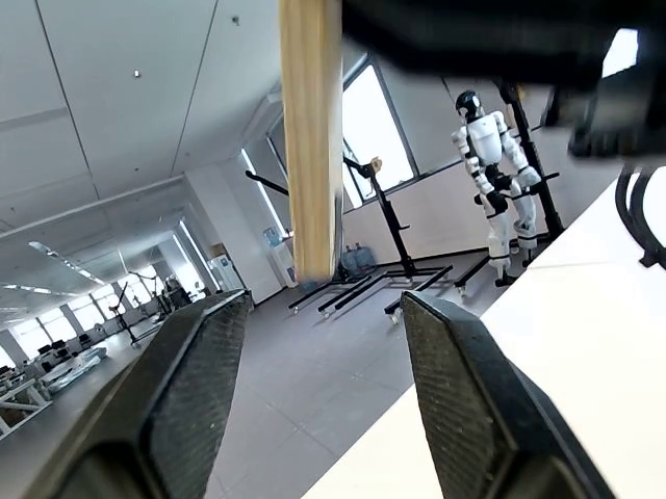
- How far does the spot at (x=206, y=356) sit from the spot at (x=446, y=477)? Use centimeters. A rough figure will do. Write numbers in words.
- six centimetres
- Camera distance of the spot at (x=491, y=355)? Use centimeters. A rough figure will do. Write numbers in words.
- six centimetres
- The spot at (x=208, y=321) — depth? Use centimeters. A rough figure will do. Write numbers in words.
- seven centimetres
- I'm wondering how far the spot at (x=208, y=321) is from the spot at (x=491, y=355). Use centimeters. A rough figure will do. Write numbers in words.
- six centimetres
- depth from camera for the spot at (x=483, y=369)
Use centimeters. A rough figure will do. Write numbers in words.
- six centimetres
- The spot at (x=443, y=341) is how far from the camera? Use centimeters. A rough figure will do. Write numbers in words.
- seven centimetres
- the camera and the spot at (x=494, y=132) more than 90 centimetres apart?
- yes
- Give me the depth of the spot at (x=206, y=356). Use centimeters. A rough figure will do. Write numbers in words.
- seven centimetres
